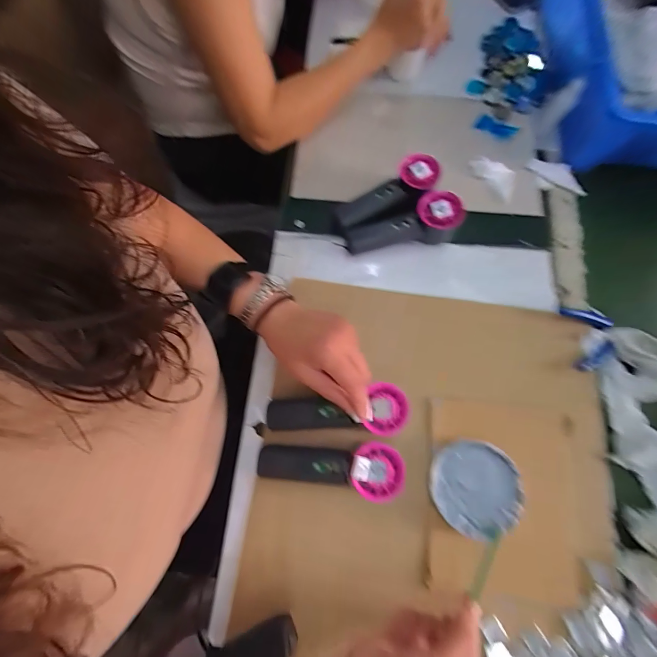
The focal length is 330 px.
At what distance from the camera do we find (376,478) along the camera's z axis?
1.155 feet

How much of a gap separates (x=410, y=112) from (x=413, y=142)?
56 millimetres

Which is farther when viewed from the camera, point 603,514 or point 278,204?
point 278,204

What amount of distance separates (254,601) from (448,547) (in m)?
0.222

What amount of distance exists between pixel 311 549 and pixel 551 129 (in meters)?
0.698

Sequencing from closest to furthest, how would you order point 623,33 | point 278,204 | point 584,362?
1. point 584,362
2. point 623,33
3. point 278,204

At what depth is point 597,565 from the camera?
0.370m

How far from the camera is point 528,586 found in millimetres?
367

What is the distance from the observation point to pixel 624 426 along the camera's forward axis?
412mm

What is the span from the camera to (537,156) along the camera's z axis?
53.9cm

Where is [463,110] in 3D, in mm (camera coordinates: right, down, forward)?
(224, -362, 548)

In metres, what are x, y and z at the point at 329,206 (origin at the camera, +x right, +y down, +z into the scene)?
(0.002, -0.181, 0.490)

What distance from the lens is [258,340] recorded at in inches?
16.37

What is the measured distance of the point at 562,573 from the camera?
1.205ft

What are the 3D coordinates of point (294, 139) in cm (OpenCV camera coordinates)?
(-5.5, -30.2, 52.8)

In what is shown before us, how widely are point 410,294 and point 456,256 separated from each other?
0.094 metres

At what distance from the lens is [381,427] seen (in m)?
0.361

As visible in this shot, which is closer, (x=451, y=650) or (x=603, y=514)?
(x=451, y=650)

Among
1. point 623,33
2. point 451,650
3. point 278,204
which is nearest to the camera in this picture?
point 451,650

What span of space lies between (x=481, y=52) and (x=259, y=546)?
2.821ft

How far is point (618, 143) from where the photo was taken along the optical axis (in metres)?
0.461

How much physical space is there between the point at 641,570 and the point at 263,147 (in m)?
0.719

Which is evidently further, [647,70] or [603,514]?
[647,70]
